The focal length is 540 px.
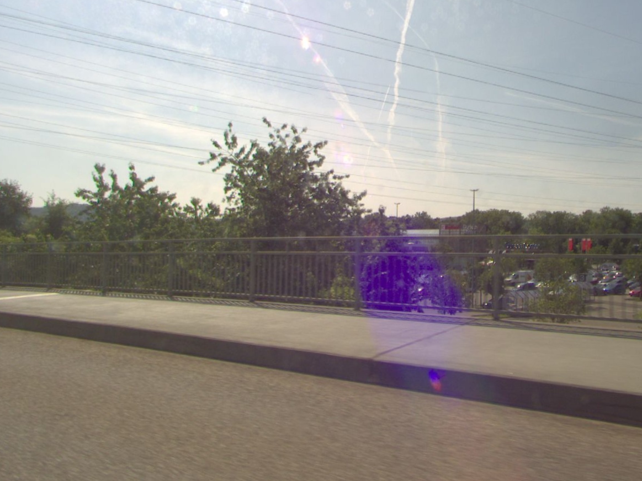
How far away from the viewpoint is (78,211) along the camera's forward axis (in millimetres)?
24264

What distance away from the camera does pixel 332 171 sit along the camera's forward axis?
2364cm

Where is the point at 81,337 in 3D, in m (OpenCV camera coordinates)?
(-3.63, 1.41, 8.78)

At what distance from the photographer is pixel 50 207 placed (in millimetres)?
24778

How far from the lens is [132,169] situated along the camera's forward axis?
2120cm

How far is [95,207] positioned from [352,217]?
1063cm

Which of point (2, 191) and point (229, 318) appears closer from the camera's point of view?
point (229, 318)

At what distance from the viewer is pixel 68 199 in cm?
2464

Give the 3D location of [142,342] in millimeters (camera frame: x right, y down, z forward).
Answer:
(-2466, 1354, 7894)

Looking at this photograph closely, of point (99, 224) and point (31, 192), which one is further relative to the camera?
point (31, 192)

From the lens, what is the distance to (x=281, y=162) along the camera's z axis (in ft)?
62.2

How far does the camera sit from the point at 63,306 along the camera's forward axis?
1102cm

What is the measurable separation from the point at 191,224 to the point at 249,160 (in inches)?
190

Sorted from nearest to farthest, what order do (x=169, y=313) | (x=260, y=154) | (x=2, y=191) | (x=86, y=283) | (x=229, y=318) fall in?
(x=229, y=318)
(x=169, y=313)
(x=86, y=283)
(x=260, y=154)
(x=2, y=191)

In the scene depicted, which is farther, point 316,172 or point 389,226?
point 316,172

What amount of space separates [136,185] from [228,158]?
12.5ft

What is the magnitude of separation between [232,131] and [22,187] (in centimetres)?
958

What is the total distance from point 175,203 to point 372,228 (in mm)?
10021

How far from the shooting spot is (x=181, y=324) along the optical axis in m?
8.26

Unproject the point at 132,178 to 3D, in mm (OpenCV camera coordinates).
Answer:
(-7060, -2266, 21424)

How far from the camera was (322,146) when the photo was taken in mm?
22278

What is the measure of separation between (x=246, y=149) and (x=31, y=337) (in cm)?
1385

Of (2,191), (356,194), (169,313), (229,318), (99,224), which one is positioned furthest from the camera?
(2,191)
